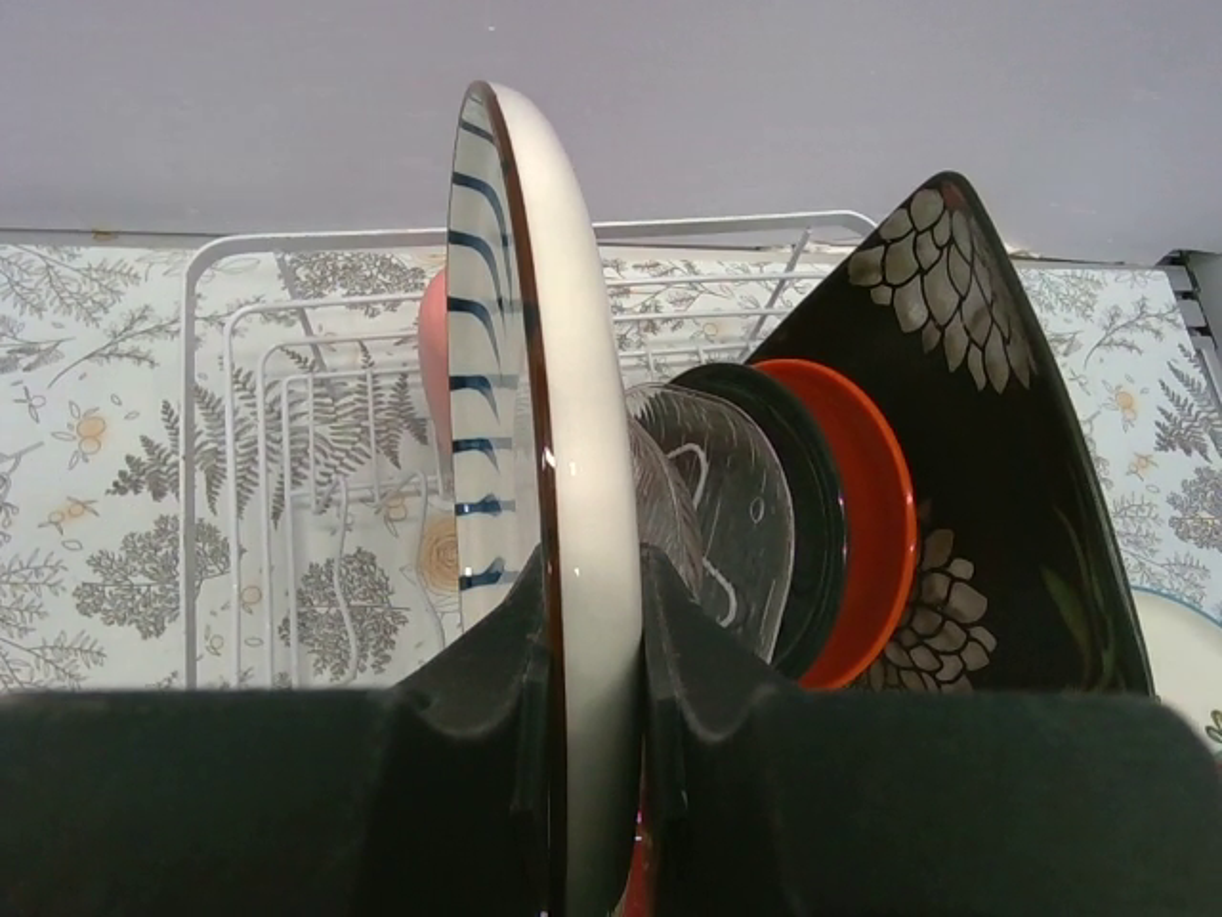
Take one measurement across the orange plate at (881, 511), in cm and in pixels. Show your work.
Actual size ~ 12.0 cm
Opposite edges: (825, 368), (868, 665)
Size in the image = sqrt((868 - 825)**2 + (665 - 368)**2) = 300 px
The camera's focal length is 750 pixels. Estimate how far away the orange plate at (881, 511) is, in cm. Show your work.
Distance from the camera = focal length * actual size / size in the image = 750 * 12.0 / 300 = 30.0 cm
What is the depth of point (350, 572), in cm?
37.3
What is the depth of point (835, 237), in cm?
49.9
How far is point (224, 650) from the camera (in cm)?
35.2
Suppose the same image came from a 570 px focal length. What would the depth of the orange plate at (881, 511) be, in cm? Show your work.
Distance from the camera = focal length * actual size / size in the image = 570 * 12.0 / 300 = 22.8 cm
